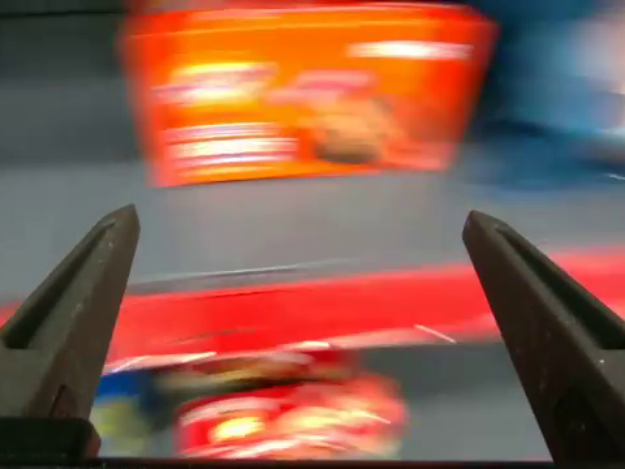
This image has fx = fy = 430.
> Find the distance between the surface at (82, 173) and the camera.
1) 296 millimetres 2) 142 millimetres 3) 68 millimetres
1
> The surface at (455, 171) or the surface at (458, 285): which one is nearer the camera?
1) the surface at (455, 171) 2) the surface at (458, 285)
2
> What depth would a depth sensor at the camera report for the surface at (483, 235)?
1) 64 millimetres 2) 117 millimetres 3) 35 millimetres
2
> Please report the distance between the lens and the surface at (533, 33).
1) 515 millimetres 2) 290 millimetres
2
